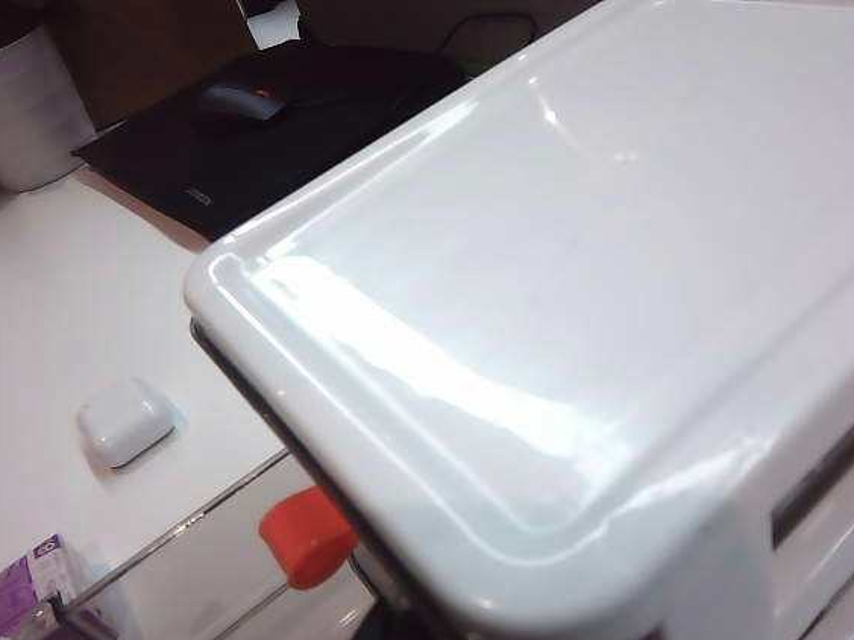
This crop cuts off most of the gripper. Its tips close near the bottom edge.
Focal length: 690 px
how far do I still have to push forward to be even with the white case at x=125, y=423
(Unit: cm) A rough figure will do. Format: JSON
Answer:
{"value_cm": 23}
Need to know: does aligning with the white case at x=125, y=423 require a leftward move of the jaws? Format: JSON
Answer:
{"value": true}
